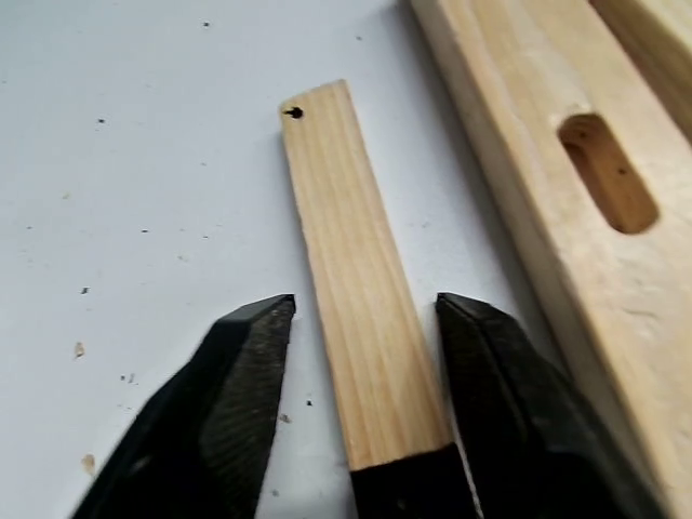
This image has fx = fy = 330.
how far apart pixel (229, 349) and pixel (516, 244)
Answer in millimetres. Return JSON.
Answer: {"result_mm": 84}
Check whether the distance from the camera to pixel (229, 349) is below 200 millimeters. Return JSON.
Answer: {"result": true}
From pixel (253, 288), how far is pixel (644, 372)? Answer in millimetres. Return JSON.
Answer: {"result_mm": 106}
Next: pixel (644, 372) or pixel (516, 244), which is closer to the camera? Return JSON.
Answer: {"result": "pixel (644, 372)"}
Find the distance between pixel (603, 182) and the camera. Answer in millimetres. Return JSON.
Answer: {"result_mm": 88}
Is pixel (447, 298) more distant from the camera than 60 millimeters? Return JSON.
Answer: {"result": true}
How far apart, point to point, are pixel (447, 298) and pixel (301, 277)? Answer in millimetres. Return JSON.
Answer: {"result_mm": 49}
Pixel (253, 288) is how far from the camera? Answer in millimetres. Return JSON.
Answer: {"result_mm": 112}
